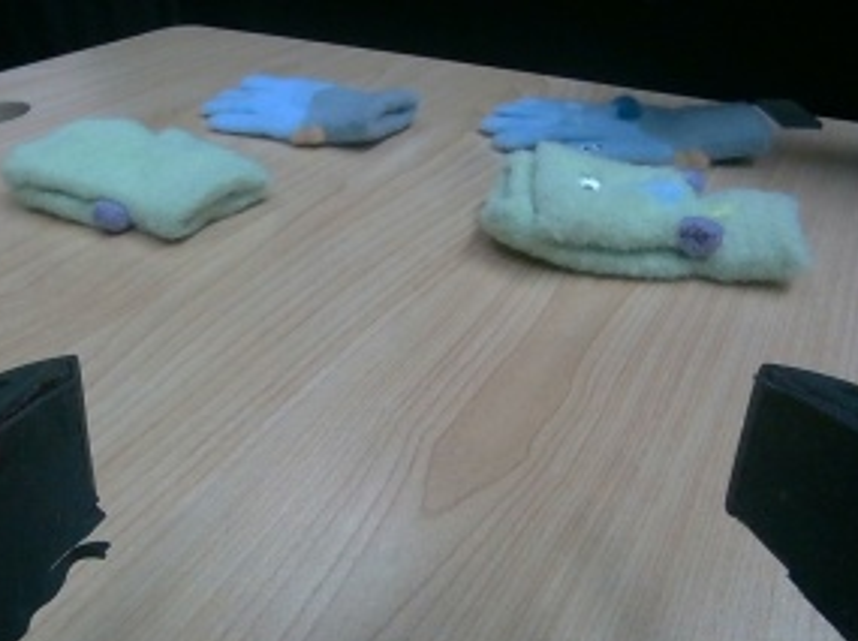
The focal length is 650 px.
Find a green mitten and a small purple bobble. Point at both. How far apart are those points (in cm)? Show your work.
Green mitten: at (609, 218), depth ≈ 23.4 cm
Small purple bobble: at (702, 233), depth ≈ 22.9 cm
Difference across the image ≈ 3.2 cm
Depth difference = 23.4 - 22.9 = 0.5 cm
Total distance = sqrt(difference across the image^2 + depth difference^2) = sqrt(3.2^2 + 0.5^2) = 3.2 cm
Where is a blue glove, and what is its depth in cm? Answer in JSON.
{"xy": [302, 112], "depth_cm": 36.2}
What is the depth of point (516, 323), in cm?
21.9
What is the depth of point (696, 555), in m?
0.147
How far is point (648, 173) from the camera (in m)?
0.256
